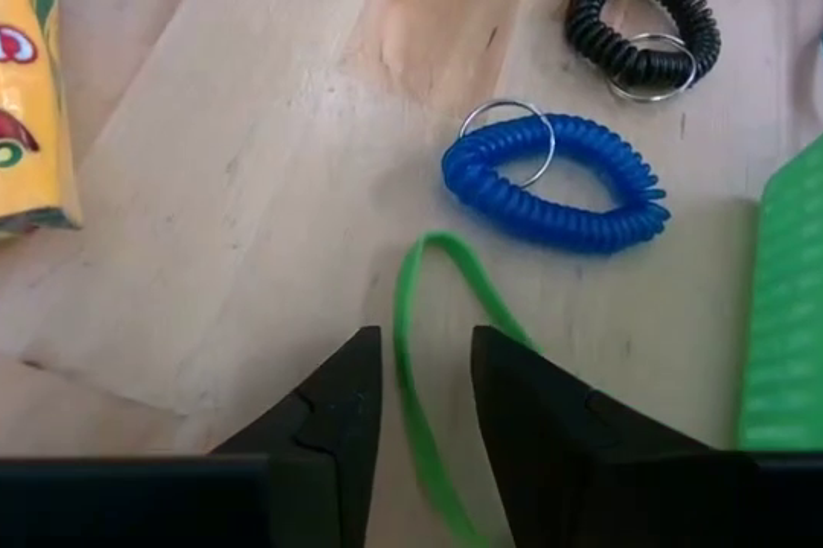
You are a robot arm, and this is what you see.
Does aligning the hand with the green tray at [810, 402] involve moving right? yes
For alignment with the green tray at [810, 402], how much vertical motion in the tool frame does the gripper need? down: 0.6cm
